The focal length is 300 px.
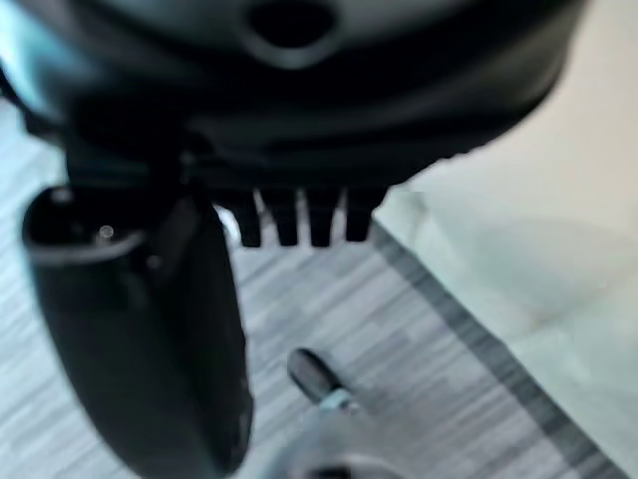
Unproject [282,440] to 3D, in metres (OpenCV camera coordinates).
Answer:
(-0.068, 0.370, 0.585)

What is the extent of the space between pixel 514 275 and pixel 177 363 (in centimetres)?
24.1

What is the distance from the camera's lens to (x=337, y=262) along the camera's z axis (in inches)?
26.67

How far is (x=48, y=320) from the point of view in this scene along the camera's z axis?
6.7cm

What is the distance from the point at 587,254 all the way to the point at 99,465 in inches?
36.20

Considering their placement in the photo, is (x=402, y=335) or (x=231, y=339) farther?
(x=402, y=335)

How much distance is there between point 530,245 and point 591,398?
0.483 ft

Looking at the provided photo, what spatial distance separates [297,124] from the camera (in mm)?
56

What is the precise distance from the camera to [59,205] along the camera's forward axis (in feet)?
0.214

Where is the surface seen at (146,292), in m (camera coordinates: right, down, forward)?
(-0.040, 0.010, 0.071)

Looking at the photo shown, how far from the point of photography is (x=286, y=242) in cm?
13.7

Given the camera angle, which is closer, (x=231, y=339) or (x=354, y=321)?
(x=231, y=339)

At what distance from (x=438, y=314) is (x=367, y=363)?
6.73 inches

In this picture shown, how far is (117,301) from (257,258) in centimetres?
68.4

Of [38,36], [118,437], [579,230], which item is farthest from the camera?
[579,230]

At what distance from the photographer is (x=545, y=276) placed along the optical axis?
20.4 centimetres

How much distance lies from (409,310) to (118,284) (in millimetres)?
602

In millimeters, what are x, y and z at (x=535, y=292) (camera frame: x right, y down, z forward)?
(161, 32, 222)

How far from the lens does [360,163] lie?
6.5cm

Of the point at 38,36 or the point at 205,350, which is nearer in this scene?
the point at 38,36

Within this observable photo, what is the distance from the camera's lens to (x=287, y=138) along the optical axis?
58 millimetres

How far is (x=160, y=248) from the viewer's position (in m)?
0.071

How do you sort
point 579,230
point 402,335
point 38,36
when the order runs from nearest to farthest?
point 38,36 → point 579,230 → point 402,335
